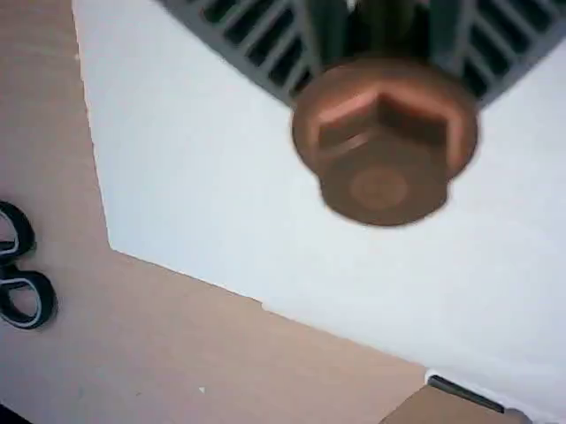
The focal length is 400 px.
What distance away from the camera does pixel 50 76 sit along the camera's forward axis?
9.26 inches

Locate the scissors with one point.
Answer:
[22,283]
